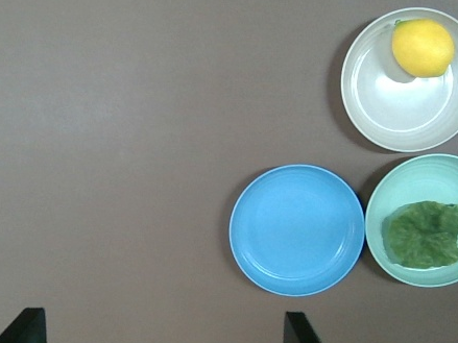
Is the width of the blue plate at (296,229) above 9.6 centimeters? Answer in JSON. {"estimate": true}
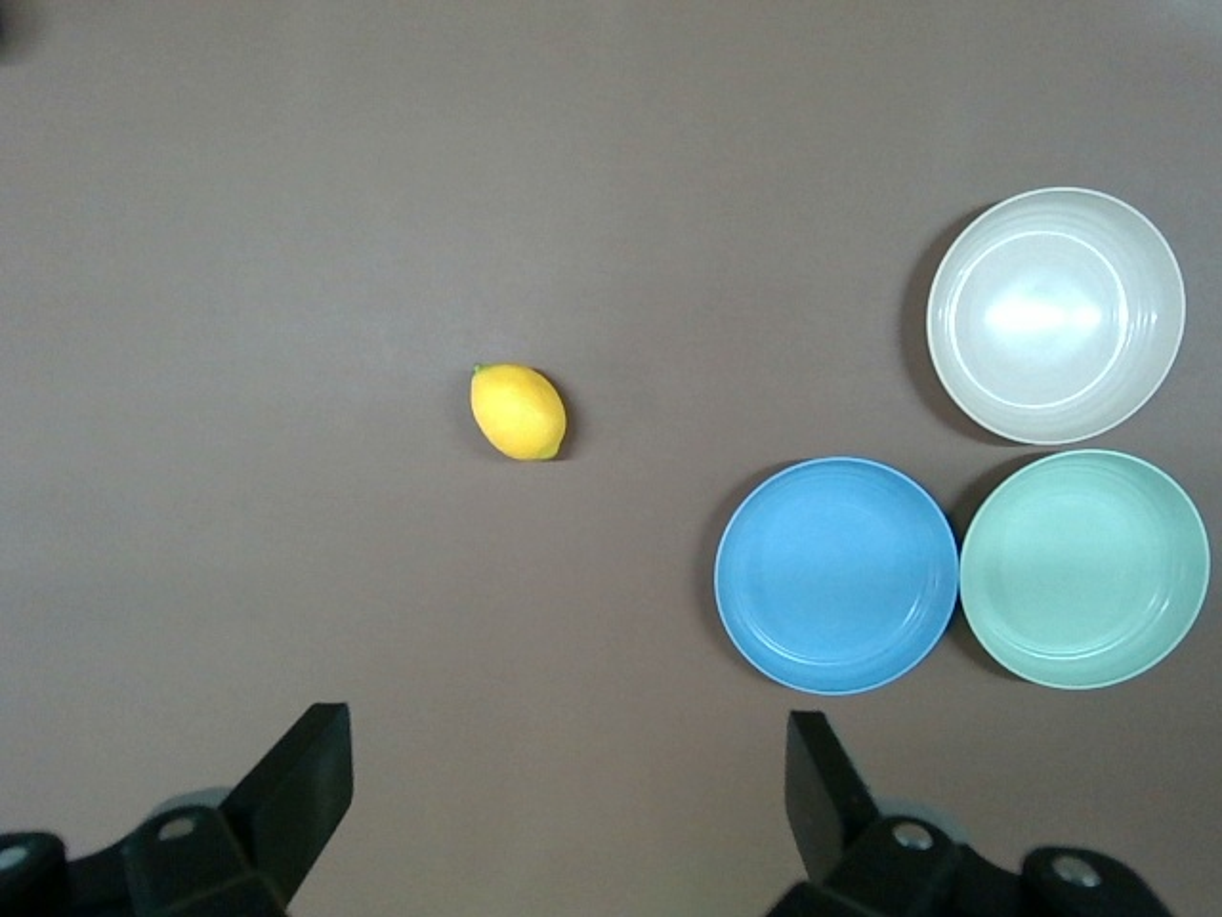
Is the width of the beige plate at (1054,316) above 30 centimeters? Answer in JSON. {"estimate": false}
